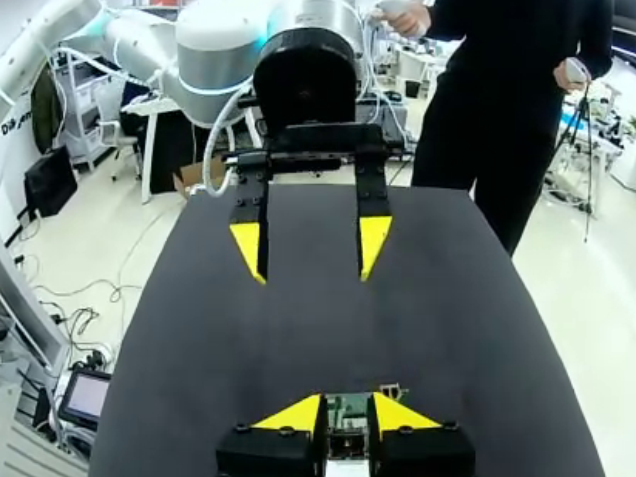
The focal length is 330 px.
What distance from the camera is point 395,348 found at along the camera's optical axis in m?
0.413

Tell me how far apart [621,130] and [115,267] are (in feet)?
13.152

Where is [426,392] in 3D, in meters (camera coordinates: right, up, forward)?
(0.133, -0.191, 0.356)

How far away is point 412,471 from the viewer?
0.071 metres

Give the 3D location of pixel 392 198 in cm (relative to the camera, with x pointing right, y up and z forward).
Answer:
(16.3, 9.1, 70.8)

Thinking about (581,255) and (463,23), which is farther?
(581,255)

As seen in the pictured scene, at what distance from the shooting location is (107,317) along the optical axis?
4.691 feet

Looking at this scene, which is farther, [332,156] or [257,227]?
[332,156]

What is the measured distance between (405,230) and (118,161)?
3.502 meters

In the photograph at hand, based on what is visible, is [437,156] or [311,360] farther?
[437,156]

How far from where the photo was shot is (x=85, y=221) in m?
2.172

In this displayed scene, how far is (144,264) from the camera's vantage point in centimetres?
173.8

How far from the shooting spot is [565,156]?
2928 mm

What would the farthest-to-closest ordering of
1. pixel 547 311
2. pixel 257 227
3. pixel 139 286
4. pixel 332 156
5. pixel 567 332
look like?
pixel 139 286 > pixel 547 311 > pixel 567 332 > pixel 332 156 > pixel 257 227

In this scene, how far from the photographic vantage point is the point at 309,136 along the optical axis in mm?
230

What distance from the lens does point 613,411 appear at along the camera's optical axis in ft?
2.880

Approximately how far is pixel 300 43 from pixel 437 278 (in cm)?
44.0

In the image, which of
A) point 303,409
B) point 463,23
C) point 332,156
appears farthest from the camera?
point 463,23

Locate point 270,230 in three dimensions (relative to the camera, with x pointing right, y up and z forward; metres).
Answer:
(-0.090, 0.016, 0.625)

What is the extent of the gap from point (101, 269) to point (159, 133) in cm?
102.8

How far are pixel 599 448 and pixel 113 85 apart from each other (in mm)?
4472

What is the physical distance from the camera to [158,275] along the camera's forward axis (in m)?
0.540

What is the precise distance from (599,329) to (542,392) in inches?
62.32
